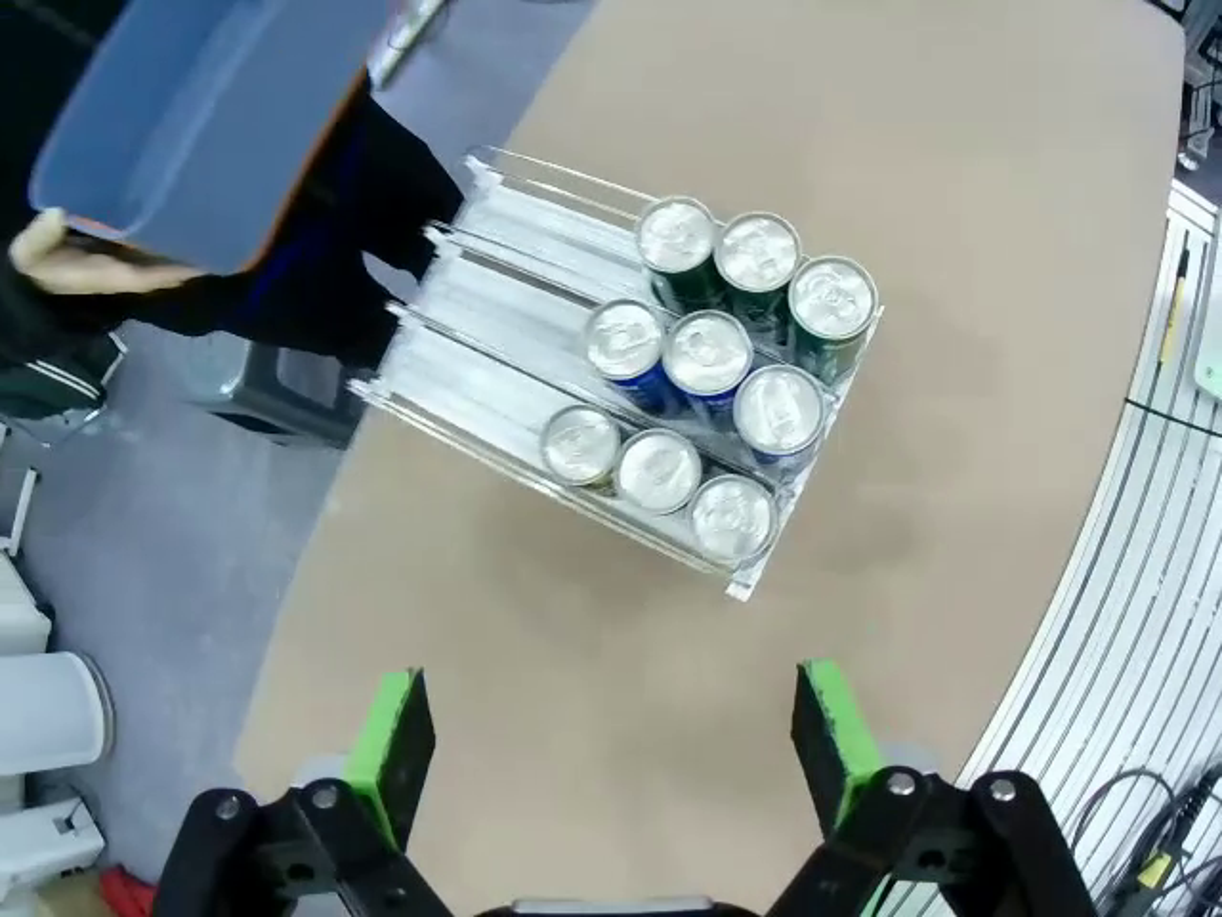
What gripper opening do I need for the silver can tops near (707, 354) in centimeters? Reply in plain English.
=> The span of the silver can tops near (707, 354) from edge to edge is 5.2 centimeters.
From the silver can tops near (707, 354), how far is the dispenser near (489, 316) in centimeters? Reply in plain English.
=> The direct distance between the silver can tops near (707, 354) and the dispenser near (489, 316) works out to 25.7 centimeters.
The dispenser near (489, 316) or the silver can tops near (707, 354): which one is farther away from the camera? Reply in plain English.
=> Between the silver can tops near (707, 354) and the dispenser near (489, 316), the one that lies farther from the camera is the dispenser.
